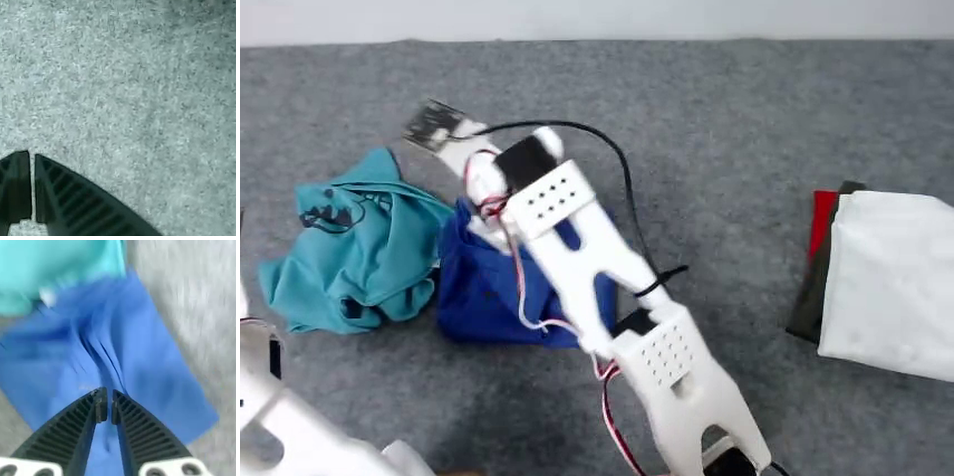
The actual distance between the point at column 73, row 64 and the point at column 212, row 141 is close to 84 mm.
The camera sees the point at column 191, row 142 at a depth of 246 mm.
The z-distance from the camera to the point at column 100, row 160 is 254 mm.
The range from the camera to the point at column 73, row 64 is 246 mm.
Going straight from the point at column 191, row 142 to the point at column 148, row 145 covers 23 mm.
